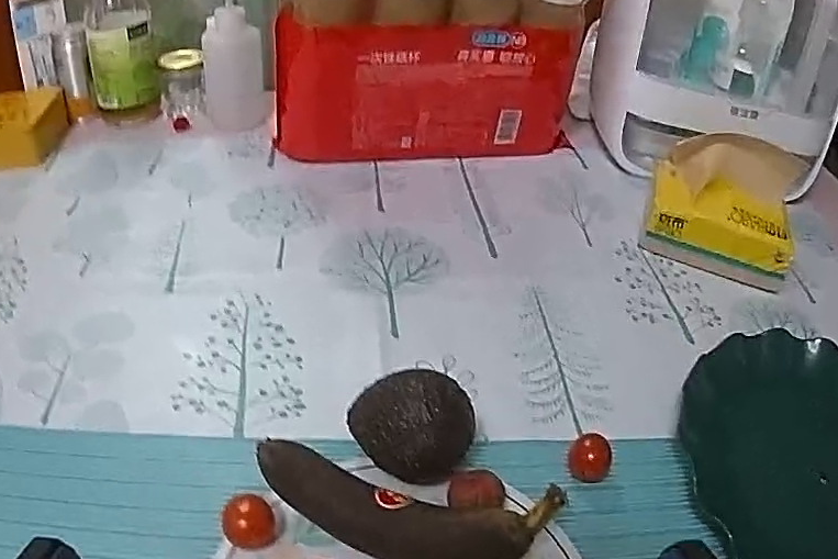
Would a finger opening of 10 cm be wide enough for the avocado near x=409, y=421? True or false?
true
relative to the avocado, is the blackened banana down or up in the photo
down
